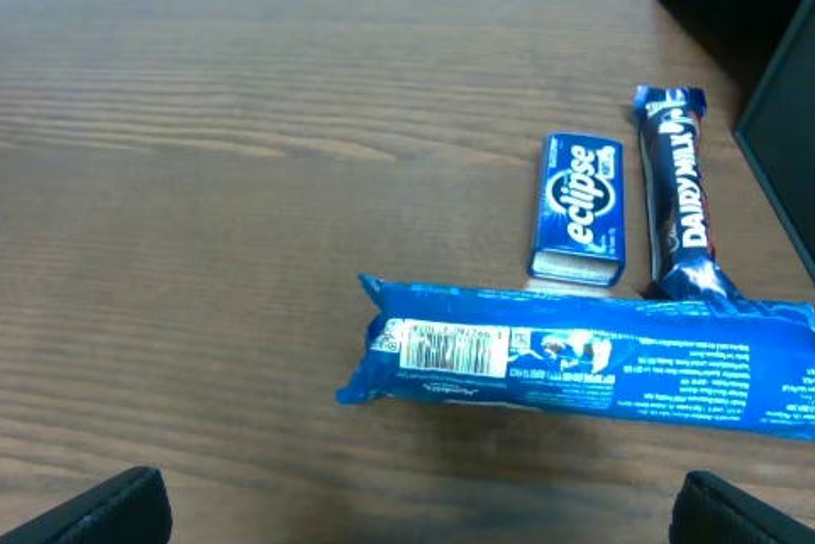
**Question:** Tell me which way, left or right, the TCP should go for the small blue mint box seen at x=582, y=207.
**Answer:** right

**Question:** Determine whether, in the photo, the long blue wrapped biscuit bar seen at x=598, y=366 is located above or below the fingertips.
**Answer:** above

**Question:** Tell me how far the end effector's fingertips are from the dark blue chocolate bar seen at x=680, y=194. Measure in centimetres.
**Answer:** 20.3 centimetres

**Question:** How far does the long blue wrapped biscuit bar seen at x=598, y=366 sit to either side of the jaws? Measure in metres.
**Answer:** 0.062 metres right

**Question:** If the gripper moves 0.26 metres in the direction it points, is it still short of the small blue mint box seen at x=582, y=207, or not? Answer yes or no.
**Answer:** no

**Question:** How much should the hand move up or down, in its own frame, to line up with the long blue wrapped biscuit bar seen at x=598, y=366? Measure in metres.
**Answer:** 0.027 metres down

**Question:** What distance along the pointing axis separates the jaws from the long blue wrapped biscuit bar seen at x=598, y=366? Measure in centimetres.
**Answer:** 8.5 centimetres

